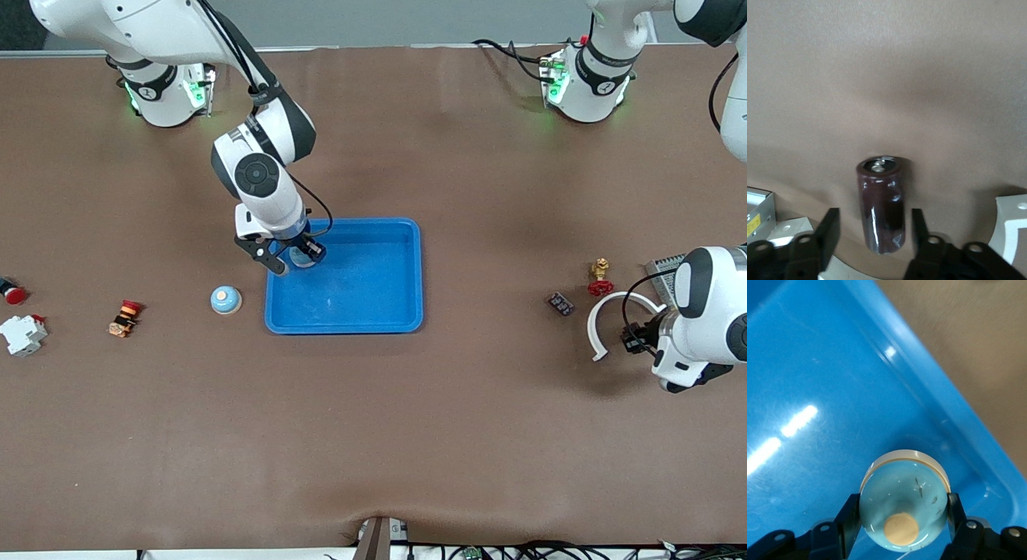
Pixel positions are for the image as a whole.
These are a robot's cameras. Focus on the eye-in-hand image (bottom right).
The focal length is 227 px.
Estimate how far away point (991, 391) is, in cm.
16.9
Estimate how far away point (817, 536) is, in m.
0.105
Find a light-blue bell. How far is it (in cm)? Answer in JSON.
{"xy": [903, 505], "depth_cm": 12.5}
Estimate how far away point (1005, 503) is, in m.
0.163
